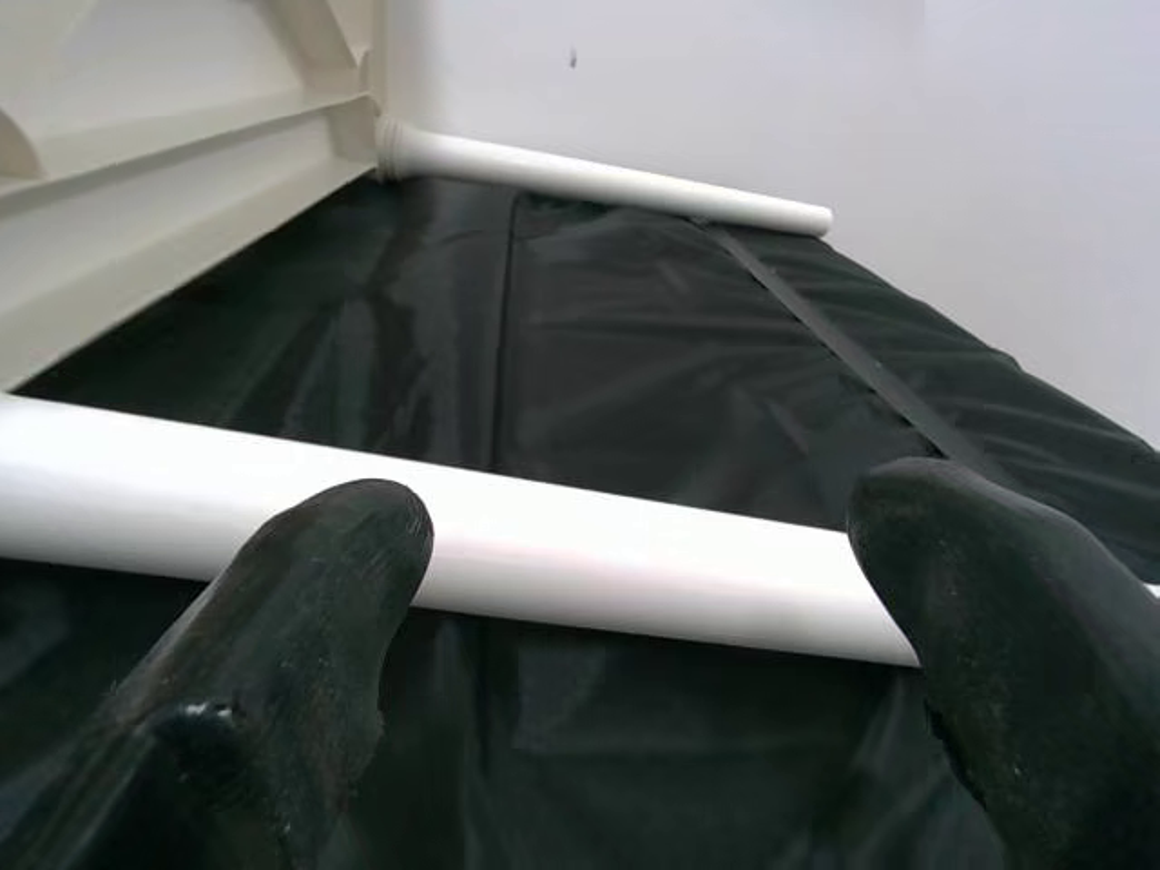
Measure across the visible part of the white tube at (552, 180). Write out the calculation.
True size ~ 35.7 cm
Edges: (379, 145), (815, 235)
Size in the image = sqrt((815 - 379)**2 + (235 - 145)**2) = 445 px
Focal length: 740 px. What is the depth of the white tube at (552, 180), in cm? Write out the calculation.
Distance = focal length * true size / size in the image = 740 * 35.7 / 445 = 59.4 cm
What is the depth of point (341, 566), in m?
0.075
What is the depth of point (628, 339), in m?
0.336
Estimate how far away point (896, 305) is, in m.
0.443
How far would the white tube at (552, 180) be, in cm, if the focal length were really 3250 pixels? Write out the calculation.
Distance = focal length * true size / size in the image = 3250 * 35.7 / 445 = 260.7 cm
